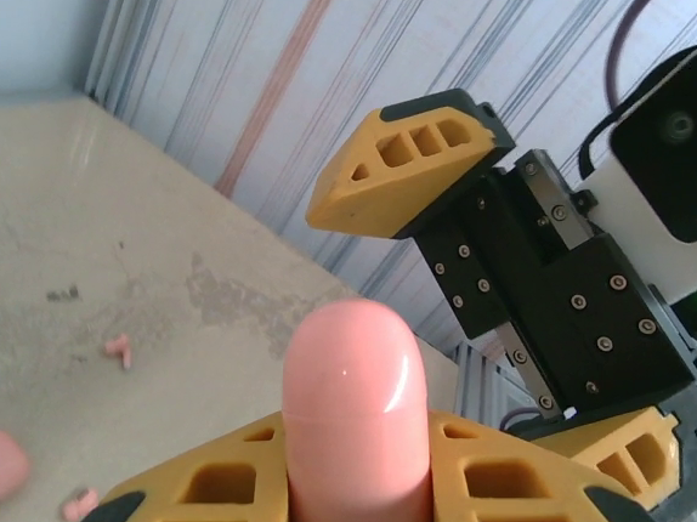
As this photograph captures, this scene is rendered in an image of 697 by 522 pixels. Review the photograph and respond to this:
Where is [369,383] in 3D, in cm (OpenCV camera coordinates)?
(0.3, 1.6, 6.1)

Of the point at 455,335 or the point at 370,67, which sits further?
the point at 455,335

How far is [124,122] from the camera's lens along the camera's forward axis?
0.799 m

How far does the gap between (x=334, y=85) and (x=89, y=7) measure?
416mm

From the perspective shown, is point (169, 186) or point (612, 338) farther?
point (169, 186)

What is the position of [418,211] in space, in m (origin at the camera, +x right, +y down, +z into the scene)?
(0.026, -0.018, 0.176)

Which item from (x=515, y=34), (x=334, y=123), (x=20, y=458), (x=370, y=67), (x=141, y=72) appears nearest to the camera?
(x=20, y=458)

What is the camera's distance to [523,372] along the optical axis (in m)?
0.183

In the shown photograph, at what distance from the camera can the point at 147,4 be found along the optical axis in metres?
0.710

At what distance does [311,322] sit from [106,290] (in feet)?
1.546

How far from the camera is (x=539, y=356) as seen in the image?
6.96 inches

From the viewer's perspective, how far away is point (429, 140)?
0.487 ft

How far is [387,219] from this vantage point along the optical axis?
16.9 centimetres

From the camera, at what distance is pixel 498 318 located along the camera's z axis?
7.21 inches

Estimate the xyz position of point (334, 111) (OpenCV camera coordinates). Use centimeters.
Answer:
(-2.0, -22.3, 70.2)

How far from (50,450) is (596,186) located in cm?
38.8

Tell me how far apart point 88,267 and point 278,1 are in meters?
0.447

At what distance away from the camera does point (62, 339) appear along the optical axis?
0.411m

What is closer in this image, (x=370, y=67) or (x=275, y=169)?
(x=370, y=67)

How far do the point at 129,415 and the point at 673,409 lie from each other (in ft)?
1.275

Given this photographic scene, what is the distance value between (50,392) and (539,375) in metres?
0.369

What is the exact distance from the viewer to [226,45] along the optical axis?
707mm

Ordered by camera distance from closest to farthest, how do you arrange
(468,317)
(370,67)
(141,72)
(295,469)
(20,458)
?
(295,469)
(468,317)
(20,458)
(370,67)
(141,72)
